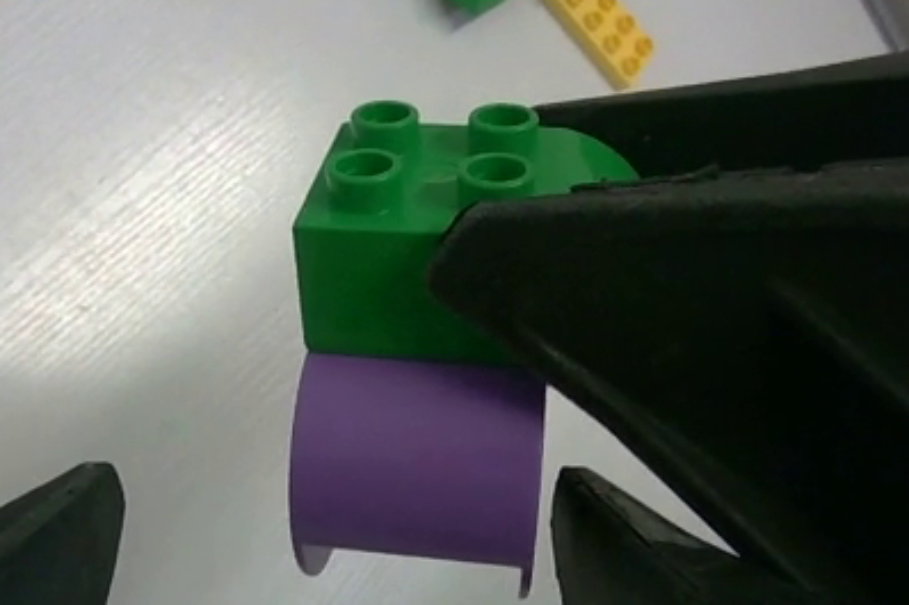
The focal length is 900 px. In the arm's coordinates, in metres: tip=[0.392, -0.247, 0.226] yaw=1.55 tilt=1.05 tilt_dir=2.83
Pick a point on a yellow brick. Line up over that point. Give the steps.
Yellow brick: pixel (585, 7)
Spot straight below the gripper: (332, 482)
Error right in the image ≈ 0.239 m
Error up in the image ≈ 0.244 m
Image right, in the arm's axes = (cos(yaw), sin(yaw)) = (cos(1.55), sin(1.55)) = (0.021, 1.000)
Image up, in the arm's axes = (-sin(yaw), cos(yaw)) = (-1.000, 0.021)
Move = error right · image right + error up · image up = 0.239 · (0.021, 1.000) + 0.244 · (-1.000, 0.021) = (-0.239, 0.244) m
Goal = tip + move = (0.392, -0.247) + (-0.239, 0.244) = (0.153, -0.003) m
Length of the move = √((-0.239)² + 0.244²) = 0.342 m
Lined up before the move (within 0.02 m)? 0.342 ≥ 0.02, so no
